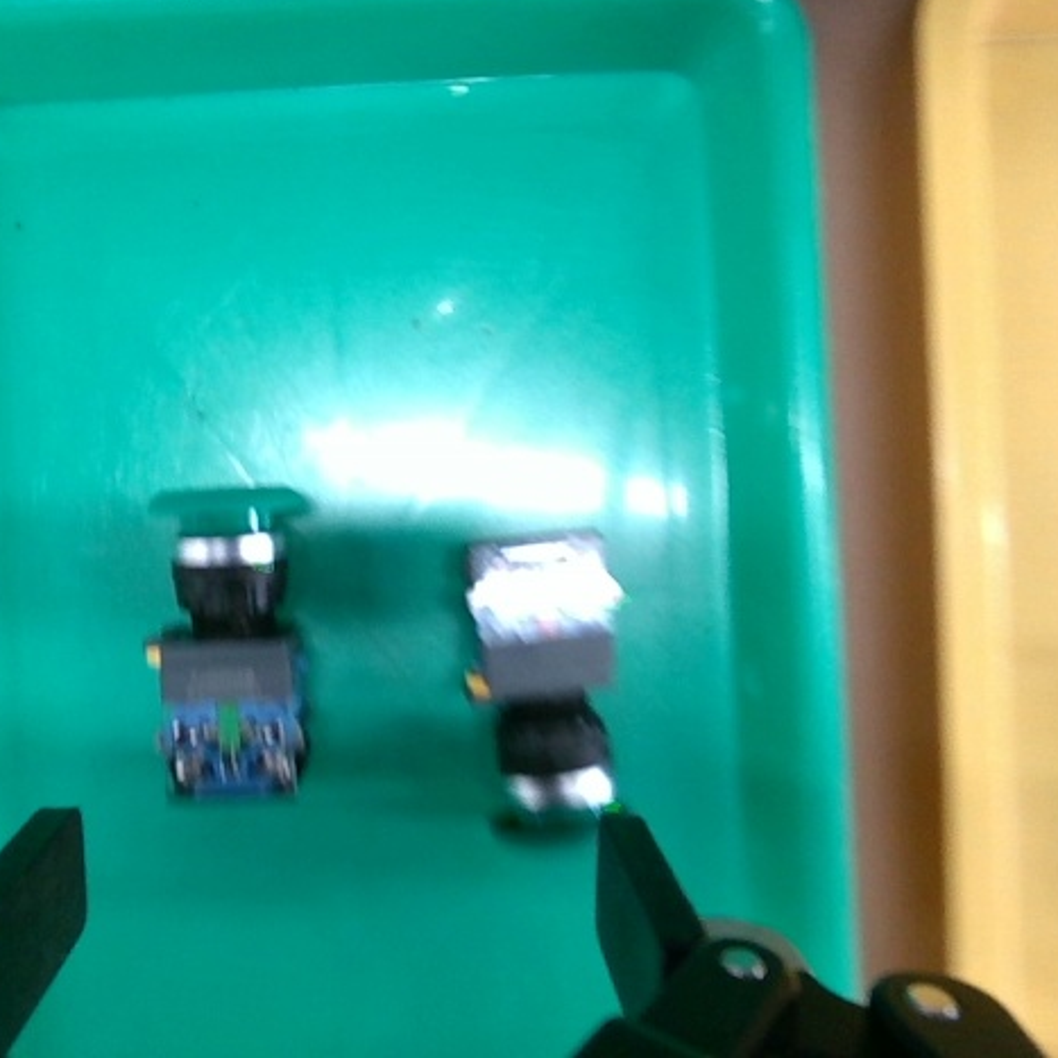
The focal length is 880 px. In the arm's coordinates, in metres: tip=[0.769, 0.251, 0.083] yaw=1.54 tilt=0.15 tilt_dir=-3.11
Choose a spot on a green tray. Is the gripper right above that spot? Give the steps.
Green tray: pixel (356, 266)
Spot straight below the gripper: (369, 740)
Error right in the image: about -0.002 m
Error up in the image: about 0.134 m
Image right, in the arm's axes = (cos(yaw), sin(yaw)) = (cos(1.54), sin(1.54)) = (0.031, 1.000)
Image up, in the arm's axes = (-sin(yaw), cos(yaw)) = (-1.000, 0.031)
Move = error right * image right + error up * image up = -0.002 * (0.031, 1.000) + 0.134 * (-1.000, 0.031) = (-0.134, 0.002) m
New position = tip + move = (0.769, 0.251) + (-0.134, 0.002) = (0.635, 0.253) m
Length of the move = sqrt((-0.134)^2 + 0.002^2) = 0.134 m
Lined up (within 0.02 m)? 0.134 >= 0.02, so no
